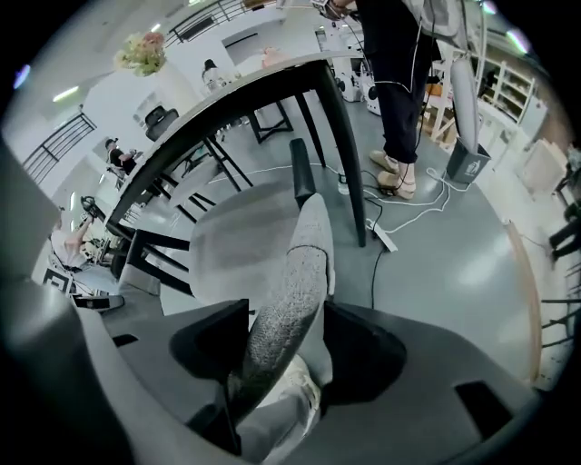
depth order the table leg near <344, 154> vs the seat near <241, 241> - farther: The seat
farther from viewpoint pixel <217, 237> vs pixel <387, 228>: Pixel <387, 228>
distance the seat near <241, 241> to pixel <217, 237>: 4 inches
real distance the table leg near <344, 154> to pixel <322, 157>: 29 inches
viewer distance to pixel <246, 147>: 66 inches
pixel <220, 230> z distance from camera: 16 inches
